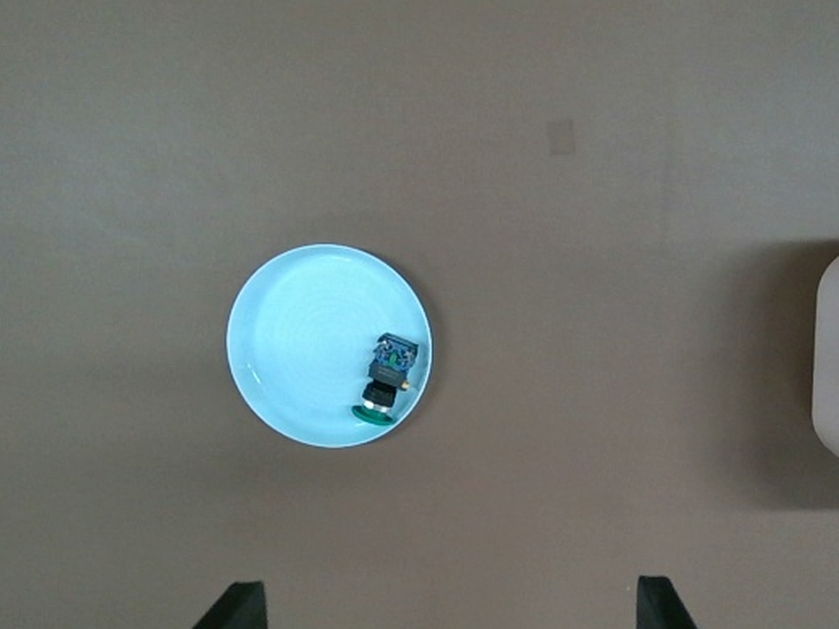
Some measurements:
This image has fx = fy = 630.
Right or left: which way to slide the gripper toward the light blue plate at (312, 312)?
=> left
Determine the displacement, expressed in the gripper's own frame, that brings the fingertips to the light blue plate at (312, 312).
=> left by 15.6 centimeters, up by 6.3 centimeters and forward by 41.2 centimeters
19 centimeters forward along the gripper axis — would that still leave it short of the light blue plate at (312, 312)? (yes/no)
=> yes
